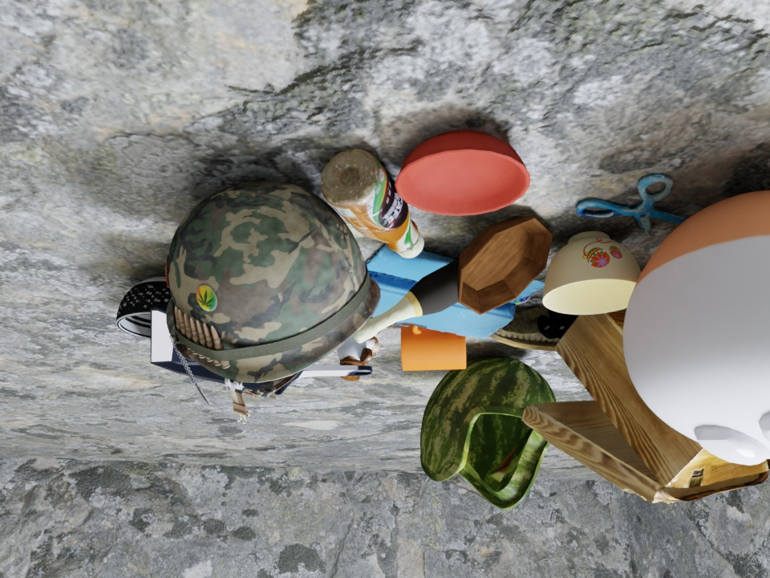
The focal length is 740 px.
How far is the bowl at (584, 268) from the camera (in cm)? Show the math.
Endpoints: (547, 273), (640, 273)
True span ≈ 10.8 cm
Span in the image = 640 - 547 = 93 px
Depth = focal length * true span / span in the image = 740 * 10.8 / 93 = 85.9 cm
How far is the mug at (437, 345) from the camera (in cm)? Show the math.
Endpoints: (400, 348), (466, 348)
True span ≈ 9.9 cm
Span in the image = 466 - 400 = 66 px
Depth = focal length * true span / span in the image = 740 * 9.9 / 66 = 111.0 cm
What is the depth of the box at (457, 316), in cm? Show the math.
Endpoints: (366, 262), (528, 298)
True span ≈ 21.7 cm
Span in the image = sqrt((528 - 366)^2 + (298 - 262)^2) = 166 px
Depth = focal length * true span / span in the image = 740 * 21.7 / 166 = 96.7 cm
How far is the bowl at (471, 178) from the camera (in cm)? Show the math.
Endpoints: (395, 179), (530, 179)
True span ≈ 12.3 cm
Span in the image = 530 - 395 = 135 px
Depth = focal length * true span / span in the image = 740 * 12.3 / 135 = 67.4 cm
